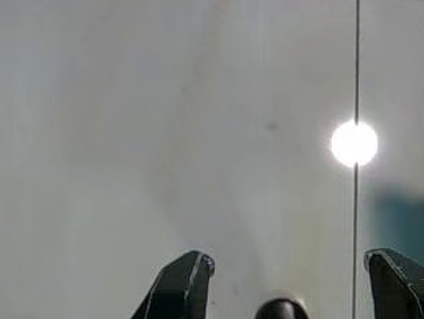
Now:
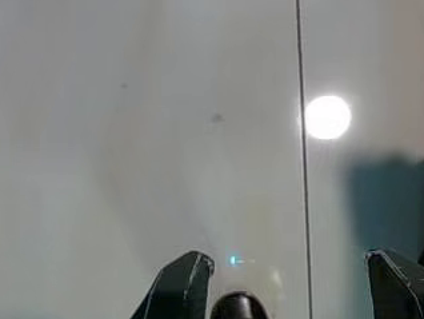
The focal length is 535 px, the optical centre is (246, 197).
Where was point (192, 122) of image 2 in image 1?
[248, 131]
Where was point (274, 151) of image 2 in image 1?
[325, 165]
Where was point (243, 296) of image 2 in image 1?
[287, 302]
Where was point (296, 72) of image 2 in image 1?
[352, 90]
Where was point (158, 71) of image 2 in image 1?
[217, 80]
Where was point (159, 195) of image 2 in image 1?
[211, 201]
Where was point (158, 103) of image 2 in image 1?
[216, 111]
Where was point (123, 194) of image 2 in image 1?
[176, 197]
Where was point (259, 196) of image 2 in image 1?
[308, 208]
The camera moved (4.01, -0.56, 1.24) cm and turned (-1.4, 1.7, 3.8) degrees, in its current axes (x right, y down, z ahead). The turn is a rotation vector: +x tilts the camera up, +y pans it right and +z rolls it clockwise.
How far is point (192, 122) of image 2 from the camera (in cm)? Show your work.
Match in image 1: (248, 131)
Lens distortion: small
With the camera's turn undone = (248, 131) rotated by (1.4, -1.7, -3.8) degrees = (227, 118)
Shift in x = 227 - 192 = 35 px
Pixels from centre = 227 - 246 = -19 px
Depth = (focal length · move right - pixels from centre · move ahead) / shift = (535 · 4.01 - (-19) · 1.24) / 35 = (2145.35 - (-23.56)) / 35 = 2168.91 / 35 = 62.0 cm
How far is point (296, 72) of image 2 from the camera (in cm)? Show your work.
Match in image 1: (352, 90)
Lens distortion: small
With the camera's turn undone = (352, 90) rotated by (1.4, -1.7, -3.8) degrees = (328, 71)
Shift in x = 328 - 296 = 32 px
Pixels from centre = 328 - 246 = 82 px
Depth = (focal length · move right - pixels from centre · move ahead) / shift = (535 · 4.01 - 82 · 1.24) / 32 = (2145.35 - 101.68) / 32 = 2043.67 / 32 = 63.9 cm
